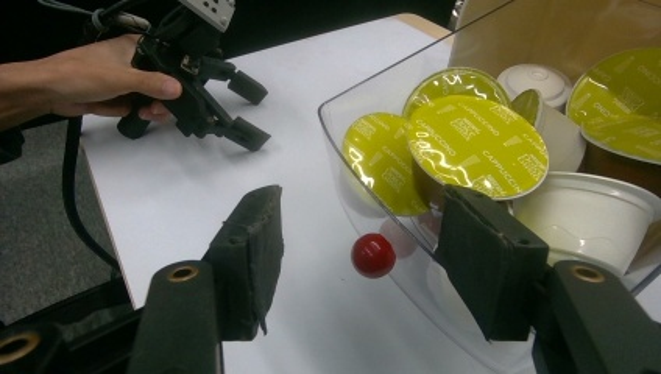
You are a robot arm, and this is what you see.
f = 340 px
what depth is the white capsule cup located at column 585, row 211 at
Approximately 11.9 centimetres.

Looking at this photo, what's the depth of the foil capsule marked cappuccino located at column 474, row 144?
That's 12.8 centimetres.

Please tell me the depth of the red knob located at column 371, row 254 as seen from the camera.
Maybe 12.6 centimetres.

